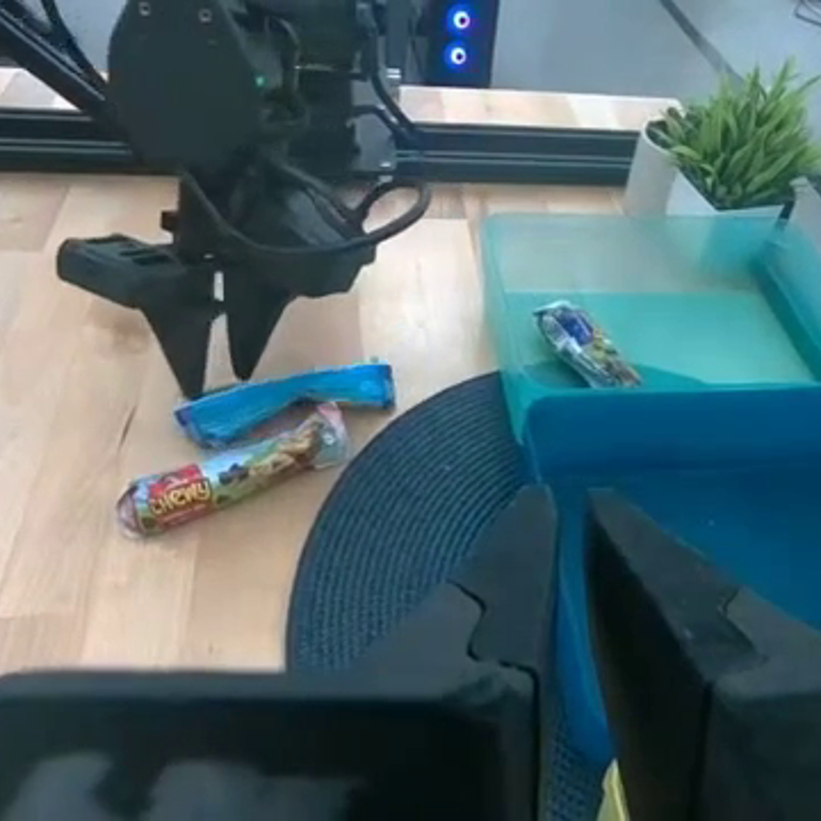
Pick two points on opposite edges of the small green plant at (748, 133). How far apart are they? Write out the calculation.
Actual size ≈ 10.2 cm
Edge pixels: (722, 84), (784, 198)
Size in the image = √((784 − 722)² + (198 − 84)²) = 130 px
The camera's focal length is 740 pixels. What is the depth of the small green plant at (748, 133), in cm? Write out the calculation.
Depth = focal length × actual size ÷ size in the image = 740 × 10.2 ÷ 130 = 58.1 cm
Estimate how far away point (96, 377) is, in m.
0.49
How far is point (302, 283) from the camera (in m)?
0.40
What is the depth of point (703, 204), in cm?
60.6
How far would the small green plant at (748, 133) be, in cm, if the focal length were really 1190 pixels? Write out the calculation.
Depth = focal length × actual size ÷ size in the image = 1190 × 10.2 ÷ 130 = 93.4 cm
